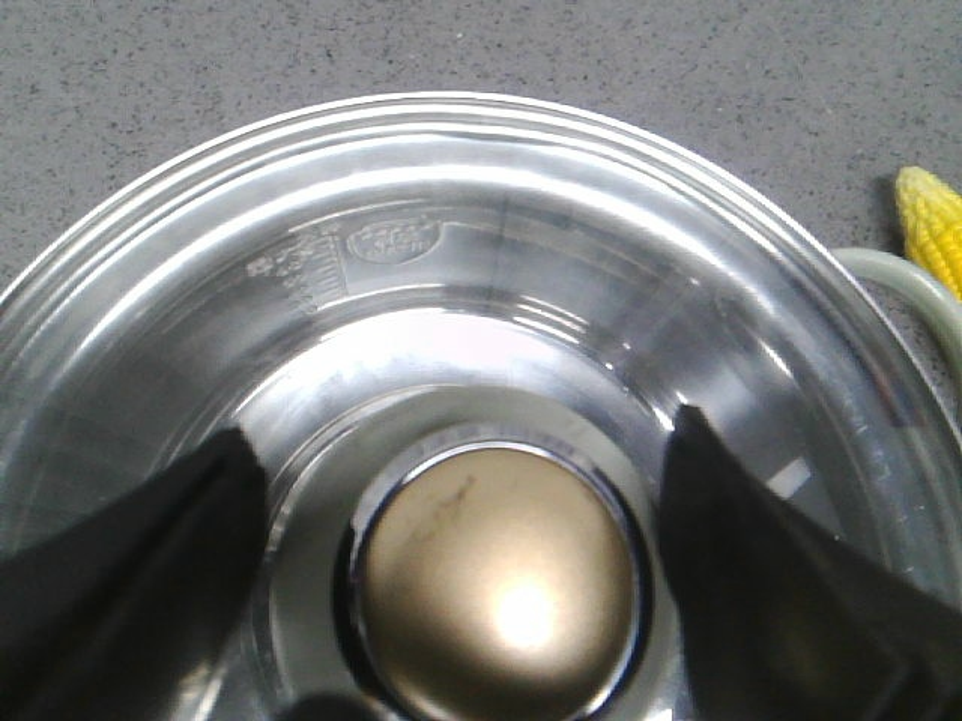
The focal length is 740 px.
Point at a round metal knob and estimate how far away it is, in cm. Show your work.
Location: (496, 577)
Edges: (358, 585), (632, 585)
Span in pixels = 632 − 358 = 274 px
True span ≈ 3.8 cm
Distance = focal length × true span / span in pixels = 740 × 3.8 / 274 = 10.3 cm
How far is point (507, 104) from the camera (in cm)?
19.4
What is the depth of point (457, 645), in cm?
9.9
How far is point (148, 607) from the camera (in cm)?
8.4
